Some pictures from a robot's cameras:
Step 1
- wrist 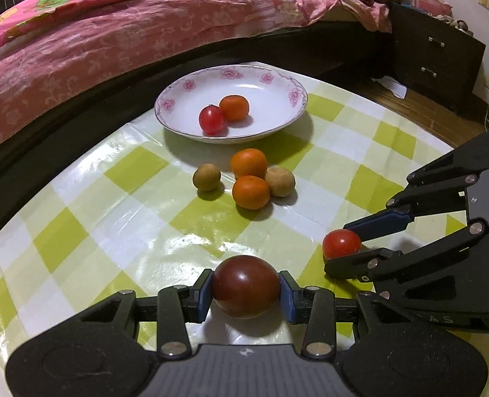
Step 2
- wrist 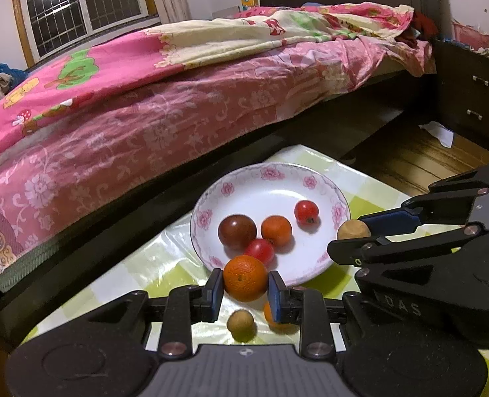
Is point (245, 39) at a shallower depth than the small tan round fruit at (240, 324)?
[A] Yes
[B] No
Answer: B
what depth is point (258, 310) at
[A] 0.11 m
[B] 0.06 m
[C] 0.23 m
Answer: C
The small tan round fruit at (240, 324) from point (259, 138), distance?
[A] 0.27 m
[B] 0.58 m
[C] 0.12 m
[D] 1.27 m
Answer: A
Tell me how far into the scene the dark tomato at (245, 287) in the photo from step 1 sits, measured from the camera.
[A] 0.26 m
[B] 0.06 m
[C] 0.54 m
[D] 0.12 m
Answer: D
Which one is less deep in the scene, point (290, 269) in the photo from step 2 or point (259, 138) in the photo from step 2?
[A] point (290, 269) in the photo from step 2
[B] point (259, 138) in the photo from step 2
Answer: A
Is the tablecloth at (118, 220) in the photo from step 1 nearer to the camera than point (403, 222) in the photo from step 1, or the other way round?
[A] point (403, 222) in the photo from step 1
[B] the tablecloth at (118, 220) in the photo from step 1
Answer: A
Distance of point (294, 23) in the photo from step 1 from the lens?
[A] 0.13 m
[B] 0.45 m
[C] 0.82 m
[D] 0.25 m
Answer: B
